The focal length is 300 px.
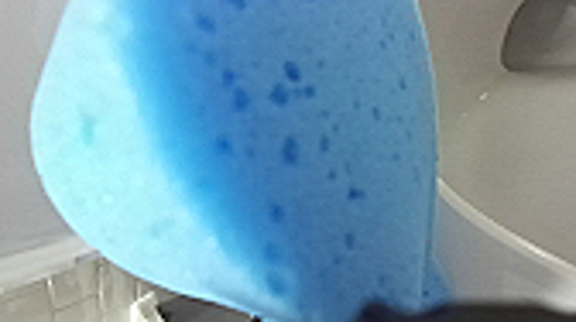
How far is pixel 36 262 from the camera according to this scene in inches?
20.12

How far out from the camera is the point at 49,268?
0.529 metres
